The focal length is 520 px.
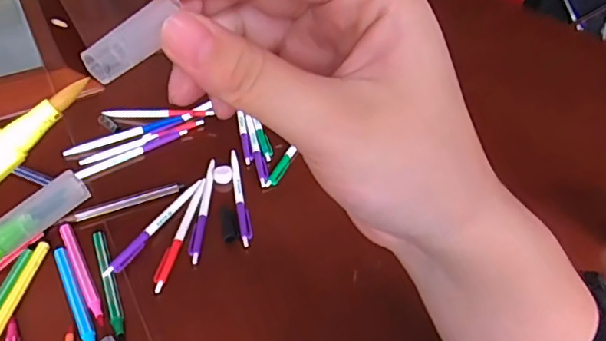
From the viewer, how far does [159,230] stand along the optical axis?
1.555 feet

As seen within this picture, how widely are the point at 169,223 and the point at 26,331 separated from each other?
14.1 centimetres

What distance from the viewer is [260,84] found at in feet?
0.479

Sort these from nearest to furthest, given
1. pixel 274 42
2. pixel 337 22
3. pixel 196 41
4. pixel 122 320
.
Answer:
pixel 196 41, pixel 337 22, pixel 274 42, pixel 122 320

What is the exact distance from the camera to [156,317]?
0.411 meters

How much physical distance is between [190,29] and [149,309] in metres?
0.325

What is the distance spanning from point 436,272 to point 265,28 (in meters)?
0.108

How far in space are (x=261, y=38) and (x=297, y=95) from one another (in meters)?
0.051

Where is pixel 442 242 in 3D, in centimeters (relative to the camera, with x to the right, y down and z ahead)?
(4.6, 2.4, 17.3)

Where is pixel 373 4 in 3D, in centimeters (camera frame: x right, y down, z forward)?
(2.1, -4.9, 15.4)

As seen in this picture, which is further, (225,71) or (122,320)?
(122,320)

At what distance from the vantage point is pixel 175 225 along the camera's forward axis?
1.569 feet

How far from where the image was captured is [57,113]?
135 millimetres

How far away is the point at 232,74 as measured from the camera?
0.145 m

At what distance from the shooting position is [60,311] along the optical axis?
41.1 cm

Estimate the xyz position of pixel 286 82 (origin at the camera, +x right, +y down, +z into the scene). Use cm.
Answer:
(-0.5, -2.5, 14.6)

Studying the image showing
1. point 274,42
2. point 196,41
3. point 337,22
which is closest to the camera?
point 196,41

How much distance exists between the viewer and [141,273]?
0.443m

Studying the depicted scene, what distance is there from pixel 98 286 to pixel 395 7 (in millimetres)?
364

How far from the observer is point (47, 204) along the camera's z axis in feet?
0.526

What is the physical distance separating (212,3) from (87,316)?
0.325 meters

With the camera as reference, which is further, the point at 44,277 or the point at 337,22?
the point at 44,277

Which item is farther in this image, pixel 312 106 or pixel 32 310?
pixel 32 310
